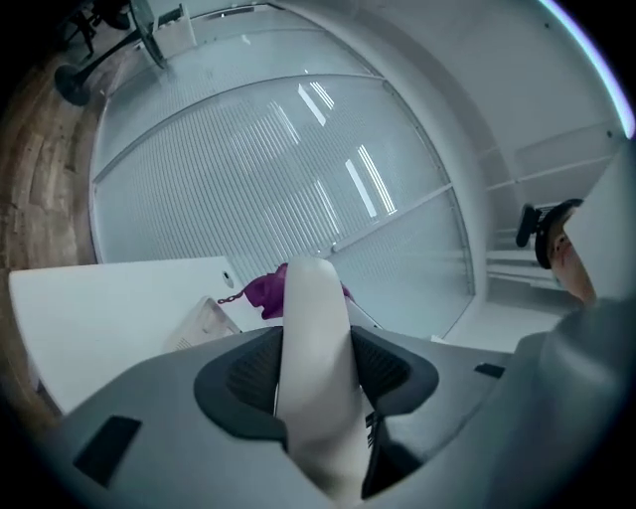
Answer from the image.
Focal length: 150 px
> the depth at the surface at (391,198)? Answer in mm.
That's 781 mm.
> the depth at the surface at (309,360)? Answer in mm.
That's 75 mm.
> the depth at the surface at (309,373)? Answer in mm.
That's 71 mm.
